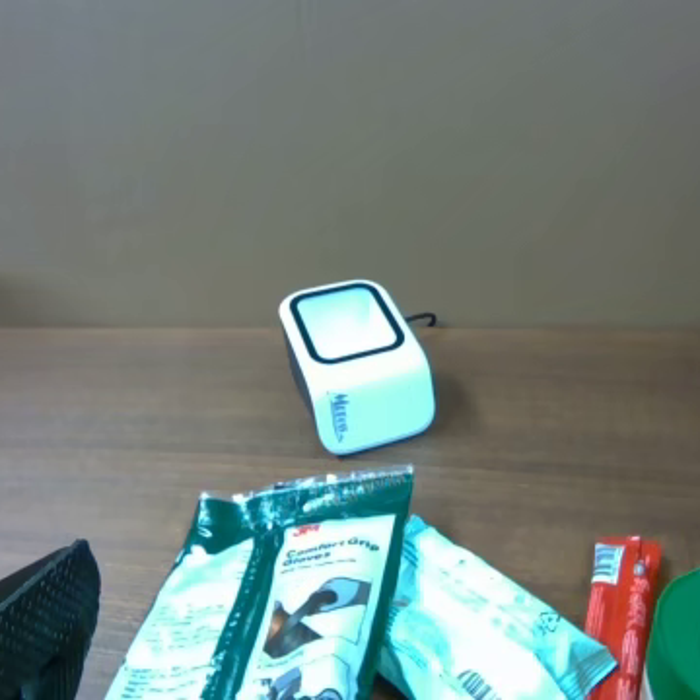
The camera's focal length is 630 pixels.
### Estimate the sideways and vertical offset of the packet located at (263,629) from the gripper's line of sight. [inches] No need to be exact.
Go 3 inches to the left and 6 inches down.

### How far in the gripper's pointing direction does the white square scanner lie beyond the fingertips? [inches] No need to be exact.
That'd be 13 inches.

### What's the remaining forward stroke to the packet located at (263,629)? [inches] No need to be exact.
The packet located at (263,629) is 5 inches ahead.

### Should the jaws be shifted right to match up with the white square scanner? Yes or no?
No

